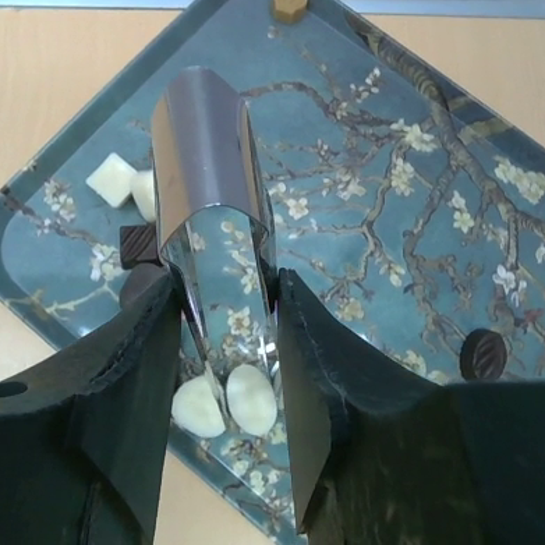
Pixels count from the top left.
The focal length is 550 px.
- After mirroring the image left-to-right, is the blossom-patterned tray at pixel (432,225) on the right or left side?
= left
- If this photo were rotated a quarter turn anticlockwise, which part would the blossom-patterned tray at pixel (432,225) end up in, top or bottom?
= top
- When the chocolate at pixel (485,353) is dragged toward the photo's centre, which side of it leads, left or right?
= left
- Which of right or left would make the claim 'the chocolate at pixel (485,353) isn't on the gripper's ___' the truth, judging by the camera view?
= left
